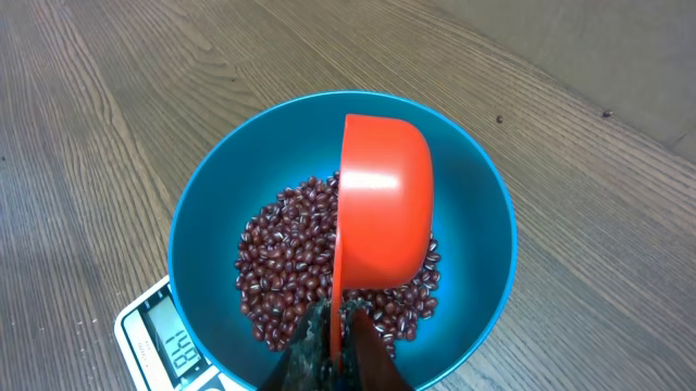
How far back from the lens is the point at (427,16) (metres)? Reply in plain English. Approximately 0.422 m.
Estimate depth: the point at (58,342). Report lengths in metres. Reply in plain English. The camera is 0.249 m from the point at (58,342).
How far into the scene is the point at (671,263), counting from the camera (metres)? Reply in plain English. It's 0.252 m away.
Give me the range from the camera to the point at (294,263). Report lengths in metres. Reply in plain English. That's 0.205 m.
